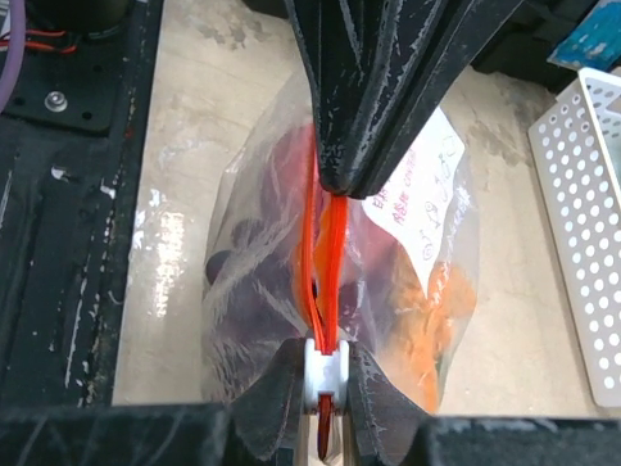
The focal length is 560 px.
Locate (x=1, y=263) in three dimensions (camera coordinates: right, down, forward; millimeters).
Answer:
(-173, 17, 320)

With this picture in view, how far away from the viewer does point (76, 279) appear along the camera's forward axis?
1.097 ft

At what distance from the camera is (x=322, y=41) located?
128 mm

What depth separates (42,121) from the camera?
1.180 ft

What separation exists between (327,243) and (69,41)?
0.326 m

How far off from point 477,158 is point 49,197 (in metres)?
0.355

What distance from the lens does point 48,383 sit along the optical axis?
30.7 cm

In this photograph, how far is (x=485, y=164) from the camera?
1.660 feet

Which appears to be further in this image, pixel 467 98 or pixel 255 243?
pixel 467 98

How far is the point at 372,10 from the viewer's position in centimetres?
11.4

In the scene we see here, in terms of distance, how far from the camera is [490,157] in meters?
0.512

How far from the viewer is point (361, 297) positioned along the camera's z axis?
0.212 m

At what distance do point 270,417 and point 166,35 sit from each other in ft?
1.329

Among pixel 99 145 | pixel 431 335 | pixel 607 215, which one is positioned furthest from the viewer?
pixel 607 215

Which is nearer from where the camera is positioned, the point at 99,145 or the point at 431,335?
the point at 431,335

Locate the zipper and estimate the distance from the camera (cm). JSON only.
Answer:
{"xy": [321, 245], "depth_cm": 14.0}

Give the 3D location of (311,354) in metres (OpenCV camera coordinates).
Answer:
(0.000, 0.026, 0.120)

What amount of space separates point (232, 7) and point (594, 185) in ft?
1.117
